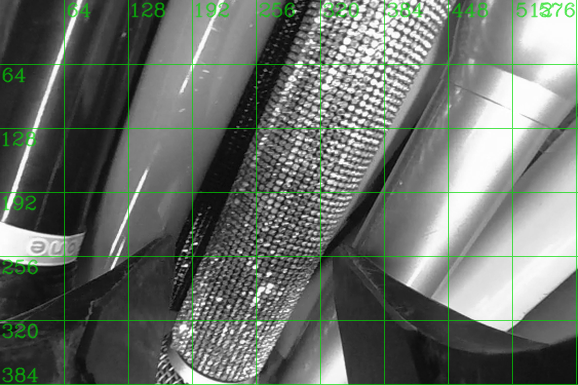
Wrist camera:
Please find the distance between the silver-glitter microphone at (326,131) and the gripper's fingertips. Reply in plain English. About 5.0 centimeters from the silver-glitter microphone at (326,131).
